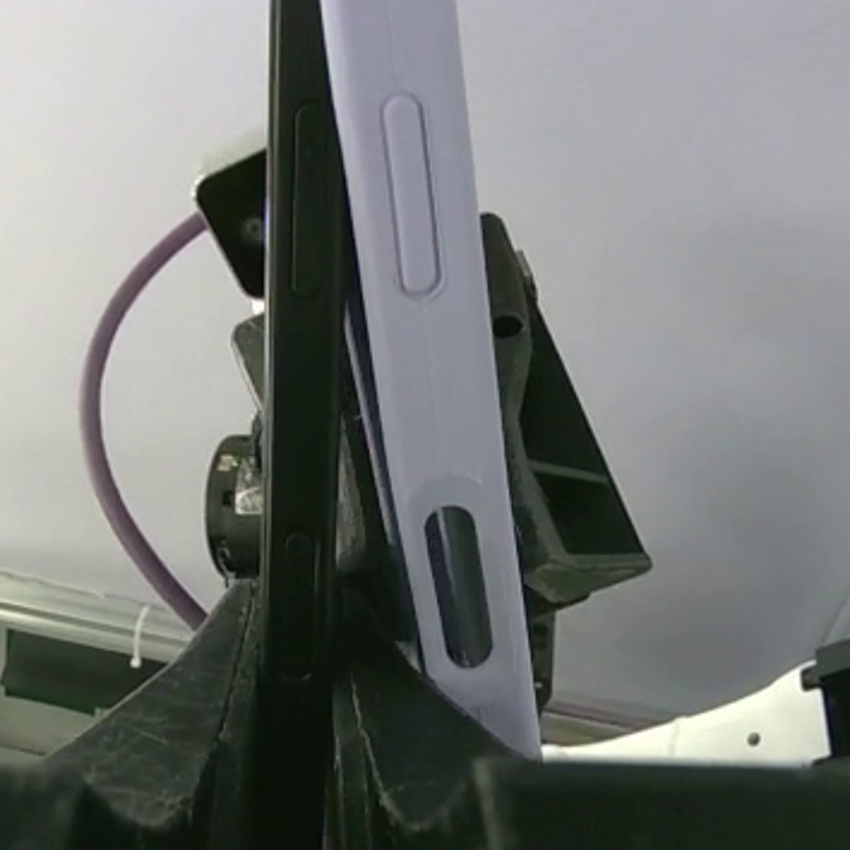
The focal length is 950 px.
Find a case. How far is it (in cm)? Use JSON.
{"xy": [418, 272], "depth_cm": 9.9}
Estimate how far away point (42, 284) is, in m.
0.676
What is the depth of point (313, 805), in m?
0.108
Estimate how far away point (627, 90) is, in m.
0.570
